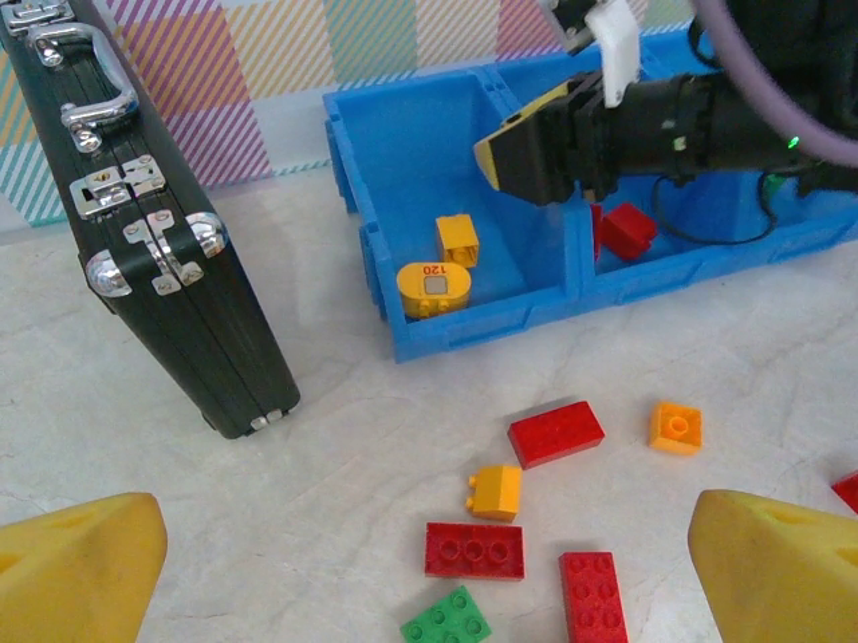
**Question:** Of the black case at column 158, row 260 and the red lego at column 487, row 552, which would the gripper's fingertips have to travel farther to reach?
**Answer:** The red lego

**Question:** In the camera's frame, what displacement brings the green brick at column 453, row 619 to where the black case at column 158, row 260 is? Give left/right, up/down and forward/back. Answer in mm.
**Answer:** Left by 140mm, up by 212mm, back by 84mm

